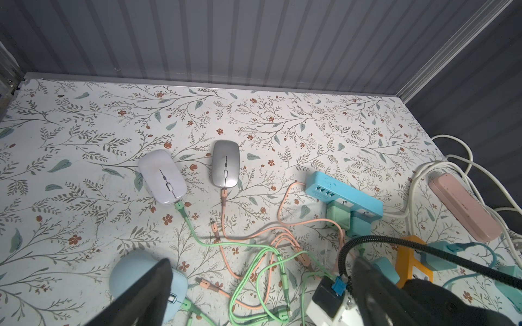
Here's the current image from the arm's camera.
- Left or right of the gripper: the silver mouse @ (225,163)?
A) left
B) right
- A)
- Horizontally speaking, is the white mouse @ (162,176) right of the tool tip?
A) No
B) Yes
- A)
- Along the direction of approach, how far does the silver mouse @ (225,163) lie ahead of the tips?
A) 38 cm
B) 19 cm
C) 27 cm
- C)
